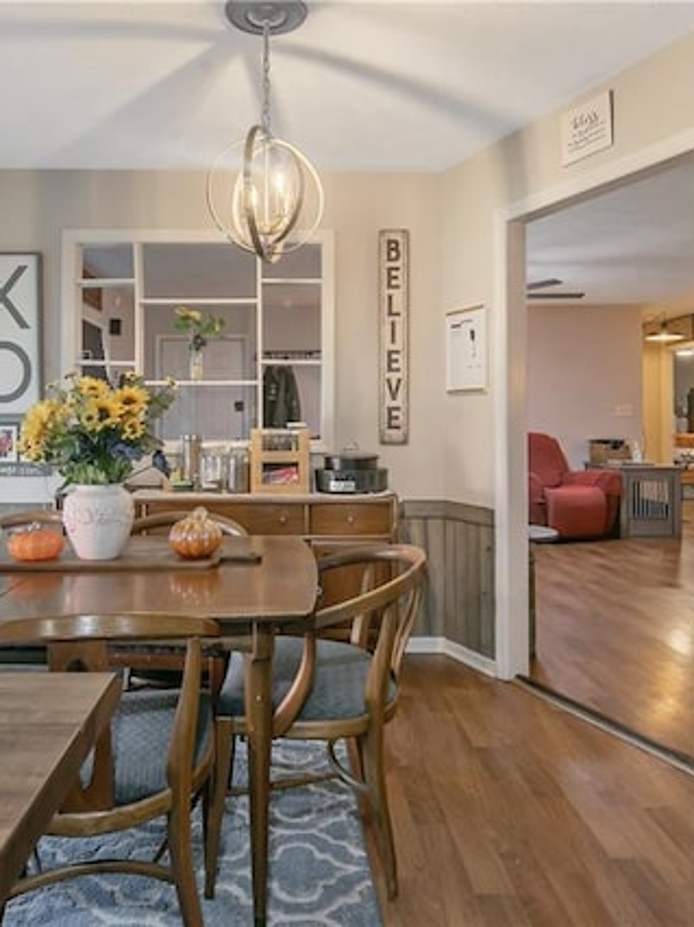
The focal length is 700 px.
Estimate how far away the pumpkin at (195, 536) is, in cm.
208.2
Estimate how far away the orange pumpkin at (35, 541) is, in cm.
205.3
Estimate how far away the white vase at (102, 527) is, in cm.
206.2
